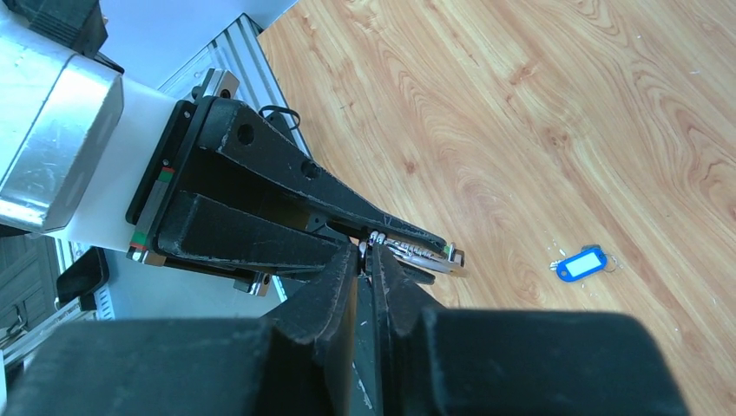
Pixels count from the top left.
From where this photo was taken, how far away is the point at x=317, y=36? Reply in plain English.
=> In camera coordinates, the point at x=317, y=36 has a depth of 566 mm.
How much more depth does the toothed silvery key seen at x=417, y=251 have than the point at x=134, y=111? Reply in plain English.
=> The range offset of the toothed silvery key seen at x=417, y=251 beyond the point at x=134, y=111 is 56 mm.
I'm wondering how far the toothed silvery key seen at x=417, y=251 is from the blue tag seen at x=582, y=263. Reply in plain English.
=> The 3D distance between the blue tag seen at x=582, y=263 and the toothed silvery key seen at x=417, y=251 comes to 281 mm.
